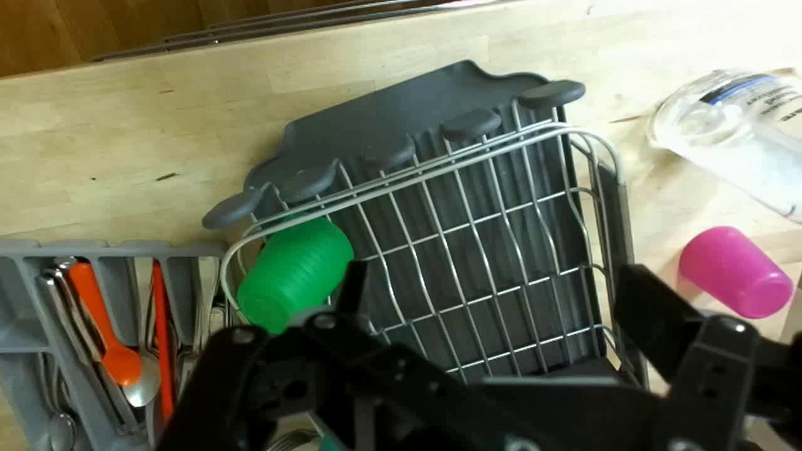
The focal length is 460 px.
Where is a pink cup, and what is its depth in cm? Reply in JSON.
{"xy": [725, 264], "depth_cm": 47.7}
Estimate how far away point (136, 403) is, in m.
0.514
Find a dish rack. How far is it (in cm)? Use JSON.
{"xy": [489, 229], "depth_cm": 43.9}
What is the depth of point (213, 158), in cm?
43.5
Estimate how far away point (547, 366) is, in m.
0.528
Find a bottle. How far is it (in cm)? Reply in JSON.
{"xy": [725, 123], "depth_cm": 37.5}
